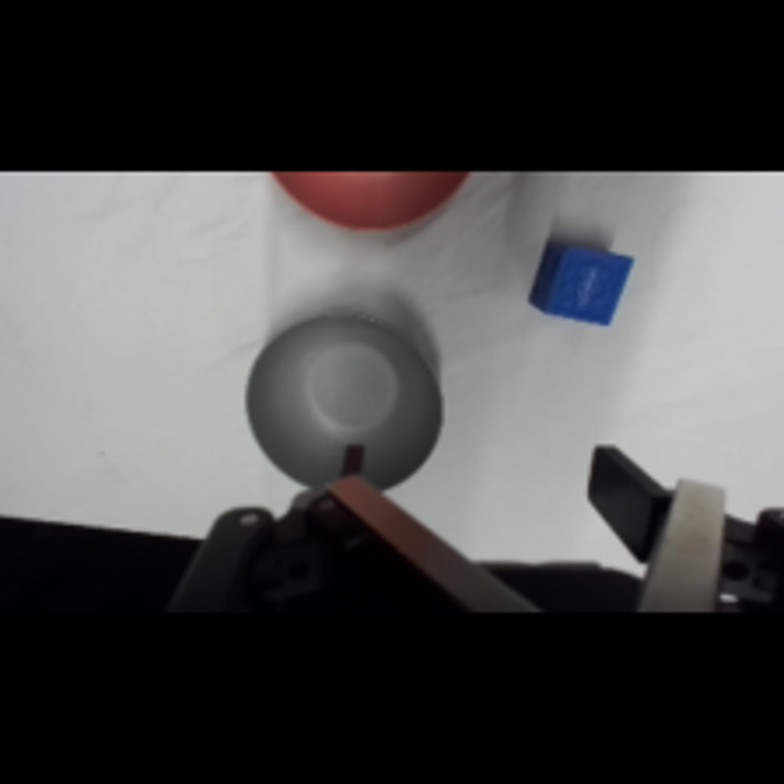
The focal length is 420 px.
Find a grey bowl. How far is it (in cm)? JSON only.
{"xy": [330, 386], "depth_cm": 42.0}
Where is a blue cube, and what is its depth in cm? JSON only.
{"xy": [582, 285], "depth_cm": 33.6}
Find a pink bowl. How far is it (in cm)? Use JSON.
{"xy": [348, 201], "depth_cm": 35.1}
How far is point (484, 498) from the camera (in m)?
0.457
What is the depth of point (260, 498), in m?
0.469
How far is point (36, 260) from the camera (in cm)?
39.1
